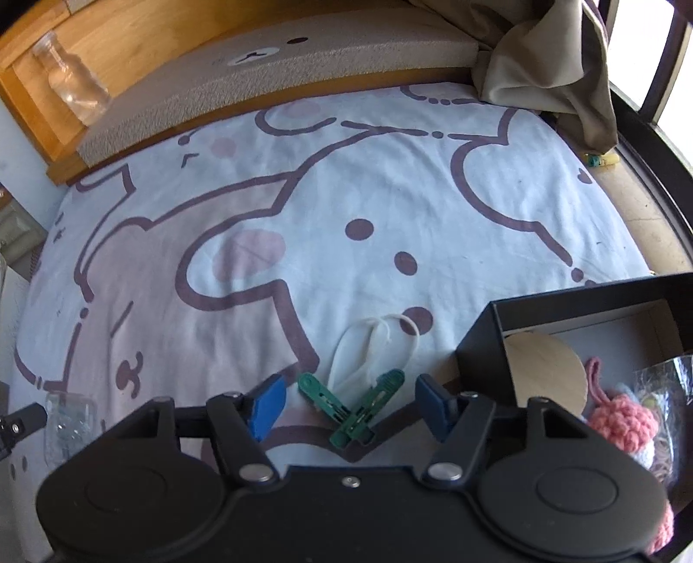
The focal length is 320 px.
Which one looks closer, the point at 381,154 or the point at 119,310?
the point at 119,310

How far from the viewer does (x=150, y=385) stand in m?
0.193

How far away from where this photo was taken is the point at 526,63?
269 millimetres

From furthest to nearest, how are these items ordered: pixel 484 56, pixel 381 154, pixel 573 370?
1. pixel 484 56
2. pixel 381 154
3. pixel 573 370

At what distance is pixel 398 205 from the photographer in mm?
244

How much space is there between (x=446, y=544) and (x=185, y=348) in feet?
0.694

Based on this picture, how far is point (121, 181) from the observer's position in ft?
1.025

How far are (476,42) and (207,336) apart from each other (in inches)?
17.12

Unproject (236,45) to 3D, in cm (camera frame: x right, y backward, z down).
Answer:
(-17.2, -34.0, -37.5)

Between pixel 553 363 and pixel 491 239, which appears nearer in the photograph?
pixel 553 363

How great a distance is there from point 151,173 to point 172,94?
0.337 ft

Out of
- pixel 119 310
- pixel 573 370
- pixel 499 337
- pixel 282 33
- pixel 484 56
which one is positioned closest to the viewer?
pixel 499 337

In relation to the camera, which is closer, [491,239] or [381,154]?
[491,239]

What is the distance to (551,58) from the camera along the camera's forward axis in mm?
238

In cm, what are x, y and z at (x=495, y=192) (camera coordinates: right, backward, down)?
(12.2, -24.7, -9.2)

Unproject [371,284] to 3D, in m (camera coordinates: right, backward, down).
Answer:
(0.012, -0.214, -0.011)

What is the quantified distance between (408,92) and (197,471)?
416 mm

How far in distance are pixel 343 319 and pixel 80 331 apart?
0.248 metres

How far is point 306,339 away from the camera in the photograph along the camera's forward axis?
7.85 inches

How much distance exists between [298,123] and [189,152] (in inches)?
5.24

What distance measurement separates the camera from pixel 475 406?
8.5 centimetres

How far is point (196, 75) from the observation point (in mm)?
300

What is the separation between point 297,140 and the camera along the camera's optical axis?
0.294 meters
